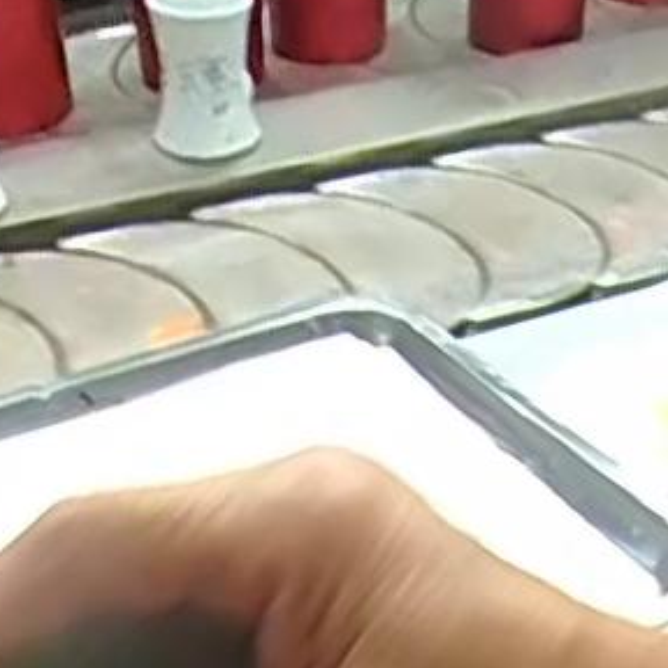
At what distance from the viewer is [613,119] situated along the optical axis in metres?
0.96

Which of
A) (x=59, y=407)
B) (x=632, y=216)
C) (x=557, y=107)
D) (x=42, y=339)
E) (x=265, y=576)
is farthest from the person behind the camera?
(x=557, y=107)

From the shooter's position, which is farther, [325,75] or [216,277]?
[325,75]

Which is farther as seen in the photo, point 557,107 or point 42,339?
point 557,107

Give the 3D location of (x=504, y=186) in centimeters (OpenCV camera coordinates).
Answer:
(10.1, -8.7, 86.0)

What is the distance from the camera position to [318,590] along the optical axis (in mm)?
219

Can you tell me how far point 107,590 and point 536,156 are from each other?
2.311ft

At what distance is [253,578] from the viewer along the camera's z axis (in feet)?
0.73

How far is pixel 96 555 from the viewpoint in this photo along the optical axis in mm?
225

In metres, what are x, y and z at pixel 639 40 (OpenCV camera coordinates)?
(0.244, -0.234, 1.165)

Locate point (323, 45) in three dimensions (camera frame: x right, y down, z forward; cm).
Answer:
(-0.7, -20.5, 105.0)

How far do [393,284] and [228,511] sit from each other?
1.836 ft

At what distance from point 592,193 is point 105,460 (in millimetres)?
399

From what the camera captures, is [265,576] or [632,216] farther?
[632,216]

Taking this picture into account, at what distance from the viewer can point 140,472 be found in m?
0.58

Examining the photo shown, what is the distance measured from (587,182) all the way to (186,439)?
14.82 inches

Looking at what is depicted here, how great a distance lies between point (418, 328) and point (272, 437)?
0.281 ft

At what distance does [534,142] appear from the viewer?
3.007 ft

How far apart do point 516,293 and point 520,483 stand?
201mm

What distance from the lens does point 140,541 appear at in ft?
0.73

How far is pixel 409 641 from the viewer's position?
0.707 ft

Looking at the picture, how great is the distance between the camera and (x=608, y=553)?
0.52 meters

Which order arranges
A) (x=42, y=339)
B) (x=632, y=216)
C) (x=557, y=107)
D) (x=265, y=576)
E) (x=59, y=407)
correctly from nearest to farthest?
(x=265, y=576) → (x=59, y=407) → (x=42, y=339) → (x=632, y=216) → (x=557, y=107)
